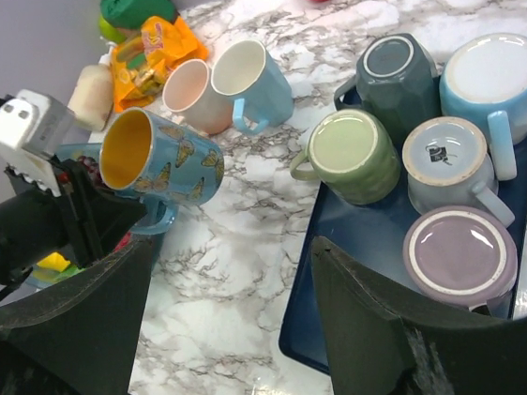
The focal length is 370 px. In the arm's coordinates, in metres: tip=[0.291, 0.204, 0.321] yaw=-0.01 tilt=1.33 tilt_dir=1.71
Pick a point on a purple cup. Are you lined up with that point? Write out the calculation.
Purple cup: at (460, 256)
Going straight down, the gripper lands at: (388, 316)
Error right in the image ≈ 0.081 m
Error up in the image ≈ 0.034 m
Image right, in the arm's axes = (cos(yaw), sin(yaw)) = (cos(-0.01), sin(-0.01)) = (1.000, -0.010)
Image up, in the arm's axes = (-sin(yaw), cos(yaw)) = (0.010, 1.000)
Move = error right × image right + error up × image up = 0.081 × (1.000, -0.010) + 0.034 × (0.010, 1.000) = (0.081, 0.033) m
Goal = tip + move = (0.291, 0.204) + (0.081, 0.033) = (0.372, 0.237) m
Length of the move = √(0.081² + 0.033²) = 0.087 m
Lined up (within 0.02 m)? 0.087 ≥ 0.02, so no
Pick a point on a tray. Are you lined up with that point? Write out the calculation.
Tray: at (350, 226)
Going straight down, the gripper lands at: (388, 316)
Error right in the image ≈ -0.027 m
Error up in the image ≈ 0.105 m
Image right, in the arm's axes = (cos(yaw), sin(yaw)) = (cos(-0.01), sin(-0.01)) = (1.000, -0.010)
Image up, in the arm's axes = (-sin(yaw), cos(yaw)) = (0.010, 1.000)
Move = error right × image right + error up × image up = -0.027 × (1.000, -0.010) + 0.105 × (0.010, 1.000) = (-0.026, 0.105) m
Goal = tip + move = (0.291, 0.204) + (-0.026, 0.105) = (0.265, 0.309) m
Length of the move = √((-0.026)² + 0.105²) = 0.108 m
Lined up (within 0.02 m)? 0.108 ≥ 0.02, so no
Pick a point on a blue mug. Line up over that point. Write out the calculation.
Blue mug: at (263, 83)
Going straight down, the gripper lands at: (388, 316)
Error right in the image ≈ -0.083 m
Error up in the image ≈ 0.268 m
Image right, in the arm's axes = (cos(yaw), sin(yaw)) = (cos(-0.01), sin(-0.01)) = (1.000, -0.010)
Image up, in the arm's axes = (-sin(yaw), cos(yaw)) = (0.010, 1.000)
Move = error right × image right + error up × image up = -0.083 × (1.000, -0.010) + 0.268 × (0.010, 1.000) = (-0.080, 0.269) m
Goal = tip + move = (0.291, 0.204) + (-0.080, 0.269) = (0.211, 0.473) m
Length of the move = √((-0.080)² + 0.269²) = 0.281 m
Lined up to begin with (within 0.02 m)? 0.281 ≥ 0.02, so no
